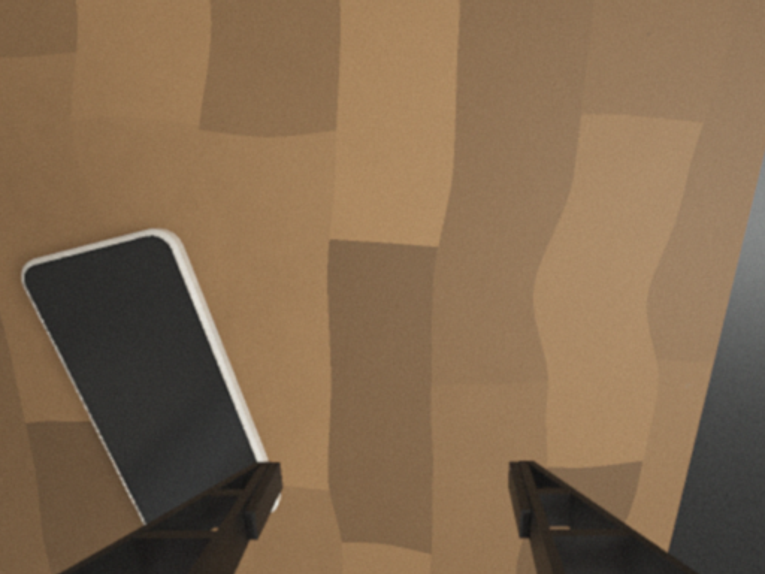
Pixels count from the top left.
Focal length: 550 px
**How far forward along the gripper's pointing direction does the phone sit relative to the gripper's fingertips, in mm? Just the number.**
116

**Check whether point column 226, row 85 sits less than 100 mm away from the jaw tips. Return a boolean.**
False

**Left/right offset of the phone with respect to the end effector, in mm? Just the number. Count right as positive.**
-118

